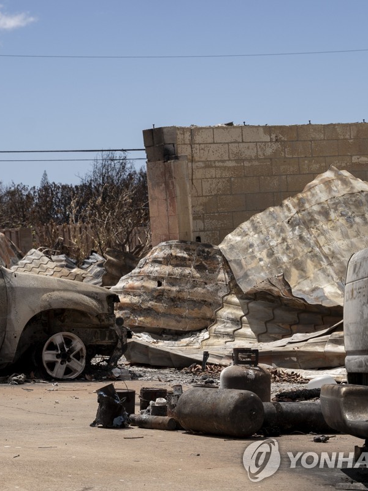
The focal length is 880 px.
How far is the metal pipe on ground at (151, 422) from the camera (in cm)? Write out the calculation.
Opposite edges: (129, 420), (179, 424)
True span: about 39.0 cm
Apparent span = sqrt((179 - 129)^2 + (424 - 420)^2) = 50 px
Depth = focal length * true span / apparent span = 880 * 39.0 / 50 = 686.4 cm
